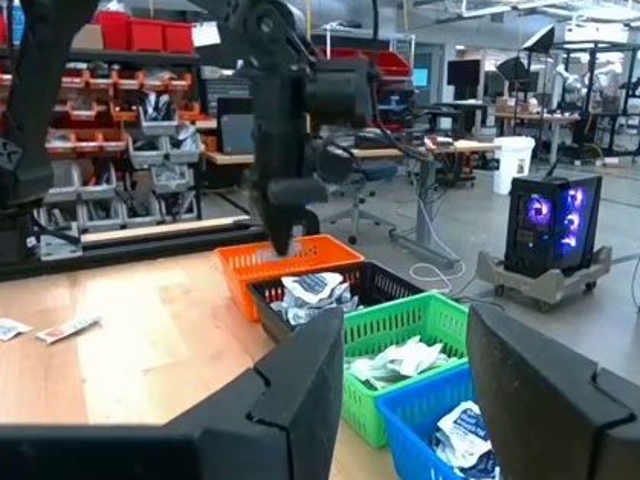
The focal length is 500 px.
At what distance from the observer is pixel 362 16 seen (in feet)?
15.855

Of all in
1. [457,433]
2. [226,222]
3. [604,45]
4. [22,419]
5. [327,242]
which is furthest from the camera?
[604,45]

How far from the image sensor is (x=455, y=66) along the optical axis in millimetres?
4510

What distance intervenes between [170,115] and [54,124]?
0.430 meters

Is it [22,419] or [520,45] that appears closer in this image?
[22,419]

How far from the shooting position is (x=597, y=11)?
4562mm

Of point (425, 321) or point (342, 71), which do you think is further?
point (342, 71)

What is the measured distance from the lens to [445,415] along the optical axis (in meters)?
0.340

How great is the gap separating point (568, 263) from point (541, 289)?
0.252 meters

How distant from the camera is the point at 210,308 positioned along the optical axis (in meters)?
0.581

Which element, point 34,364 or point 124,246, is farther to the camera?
point 124,246

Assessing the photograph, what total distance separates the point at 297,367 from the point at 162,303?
1.822 feet

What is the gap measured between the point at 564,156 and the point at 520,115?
624 mm

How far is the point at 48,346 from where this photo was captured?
0.500 metres

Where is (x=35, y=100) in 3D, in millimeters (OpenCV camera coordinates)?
(-336, -166, 610)

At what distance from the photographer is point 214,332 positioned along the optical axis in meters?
0.527

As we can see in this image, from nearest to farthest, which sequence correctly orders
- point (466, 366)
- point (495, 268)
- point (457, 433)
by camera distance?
point (457, 433)
point (466, 366)
point (495, 268)

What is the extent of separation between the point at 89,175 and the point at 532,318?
6.590 feet

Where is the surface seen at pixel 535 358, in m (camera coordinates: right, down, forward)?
(0.034, 0.018, 0.075)

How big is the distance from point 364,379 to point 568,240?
7.264 ft

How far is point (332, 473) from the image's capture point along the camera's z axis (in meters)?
0.330

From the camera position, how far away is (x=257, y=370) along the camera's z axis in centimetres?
7.4

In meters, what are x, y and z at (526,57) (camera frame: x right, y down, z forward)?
(1.984, -1.755, 4.603)
